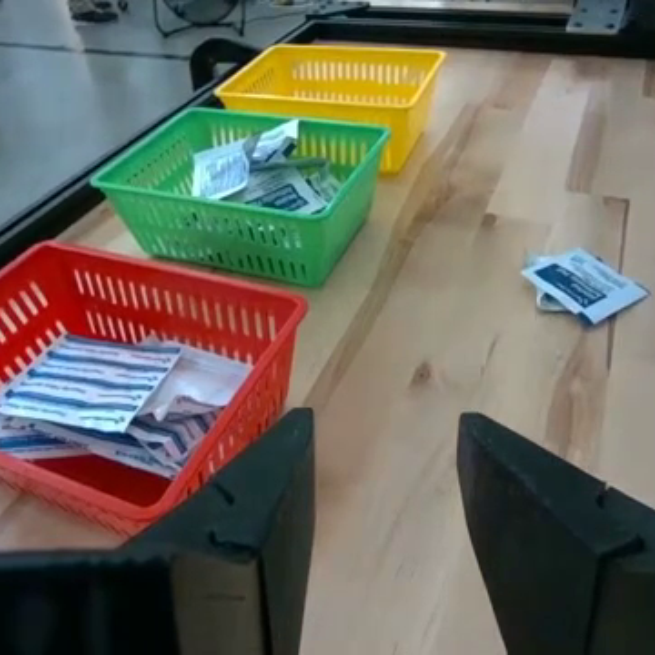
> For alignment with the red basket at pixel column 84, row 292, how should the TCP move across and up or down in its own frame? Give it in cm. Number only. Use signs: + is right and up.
(-14.0, -2.7)
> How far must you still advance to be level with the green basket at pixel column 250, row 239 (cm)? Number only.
22.8
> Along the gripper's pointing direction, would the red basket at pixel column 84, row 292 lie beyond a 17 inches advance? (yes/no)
No
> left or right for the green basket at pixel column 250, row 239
left
